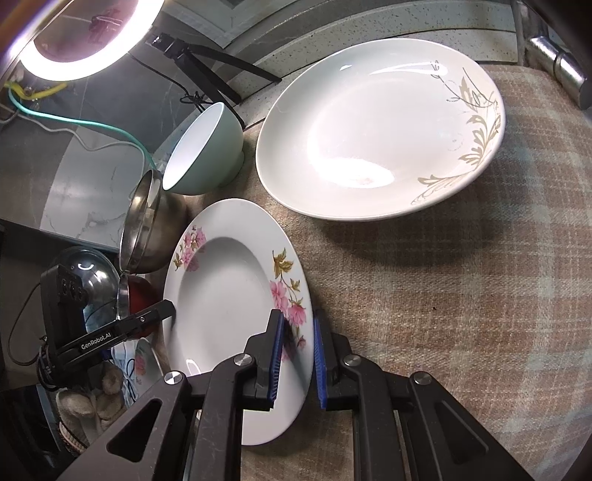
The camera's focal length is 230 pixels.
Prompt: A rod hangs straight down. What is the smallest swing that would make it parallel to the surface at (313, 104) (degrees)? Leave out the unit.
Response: 51

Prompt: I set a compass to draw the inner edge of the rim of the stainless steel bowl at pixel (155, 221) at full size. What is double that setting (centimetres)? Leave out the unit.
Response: 13.7

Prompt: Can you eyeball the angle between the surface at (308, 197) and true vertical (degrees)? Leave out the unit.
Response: 36

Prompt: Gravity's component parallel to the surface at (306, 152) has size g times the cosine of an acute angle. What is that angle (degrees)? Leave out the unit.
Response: 57

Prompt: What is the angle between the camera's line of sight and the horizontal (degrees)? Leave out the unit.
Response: 51

